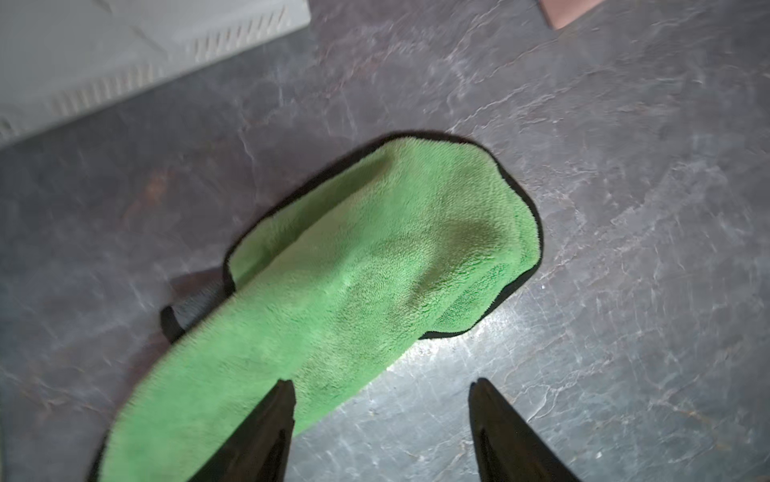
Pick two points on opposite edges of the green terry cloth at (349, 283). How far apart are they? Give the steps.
Actual size ~ 27.1 cm
Edges: (111, 432), (508, 185)
Apparent size = sqrt((508 - 111)**2 + (432 - 185)**2) = 468 px
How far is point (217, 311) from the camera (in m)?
0.155
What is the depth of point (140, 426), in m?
0.153
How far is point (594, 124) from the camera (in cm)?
19.7
